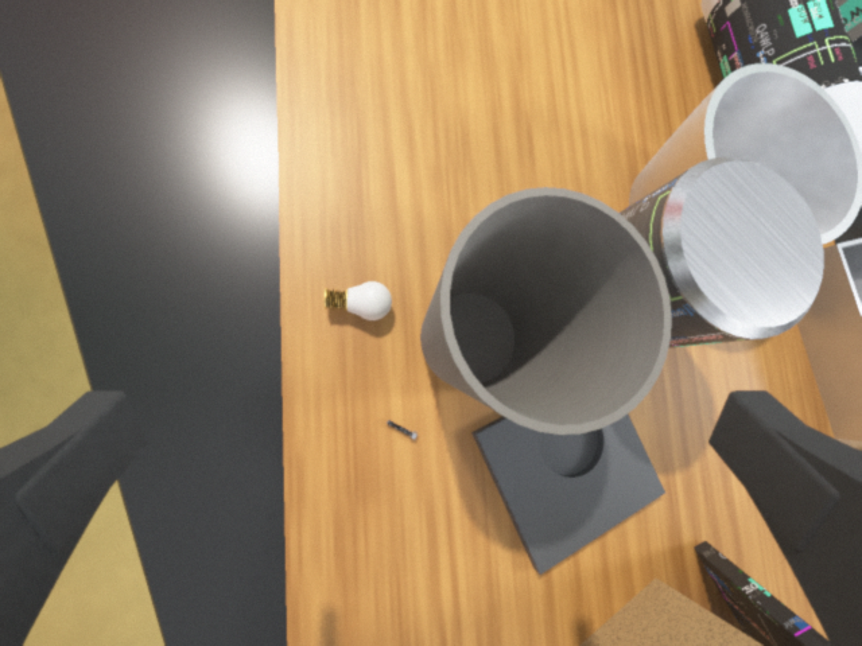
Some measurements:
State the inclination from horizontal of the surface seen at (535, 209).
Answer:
83°
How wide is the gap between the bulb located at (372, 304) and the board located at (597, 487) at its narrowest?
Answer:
83 millimeters
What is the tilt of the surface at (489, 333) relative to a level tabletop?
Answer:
0°
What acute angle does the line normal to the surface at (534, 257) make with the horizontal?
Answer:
7°
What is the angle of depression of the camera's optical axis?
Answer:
76°
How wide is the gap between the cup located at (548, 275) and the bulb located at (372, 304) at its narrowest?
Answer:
19 millimeters
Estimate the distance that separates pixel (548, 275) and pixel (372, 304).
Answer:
90 millimeters
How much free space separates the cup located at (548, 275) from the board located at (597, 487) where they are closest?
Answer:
18 millimeters
